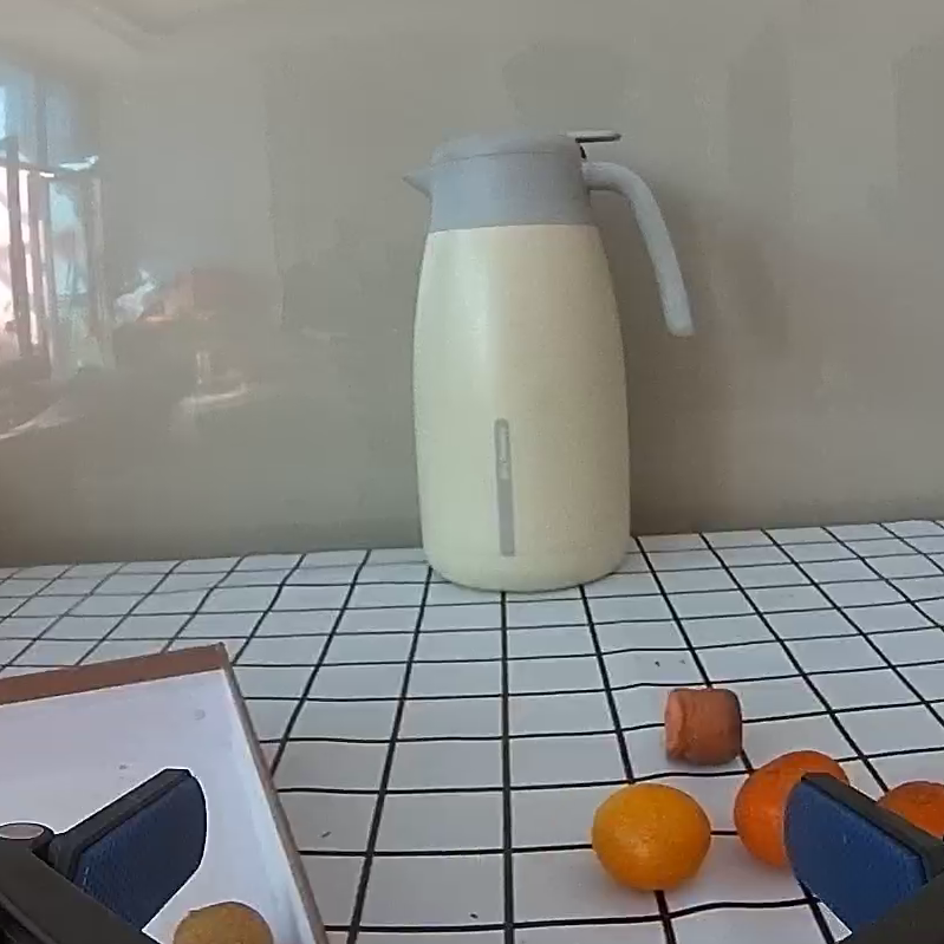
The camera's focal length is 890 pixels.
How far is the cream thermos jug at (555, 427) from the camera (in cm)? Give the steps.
Actual size ≈ 26.4 cm
Opposite edges: (546, 135), (561, 586)
Size in pixels = sqrt((561 - 546)^2 + (586 - 135)^2) = 451 px
Depth = focal length * actual size / size in pixels = 890 * 26.4 / 451 = 52.1 cm
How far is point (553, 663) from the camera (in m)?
0.43
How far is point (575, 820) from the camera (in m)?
0.30
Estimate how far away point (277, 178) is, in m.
0.58
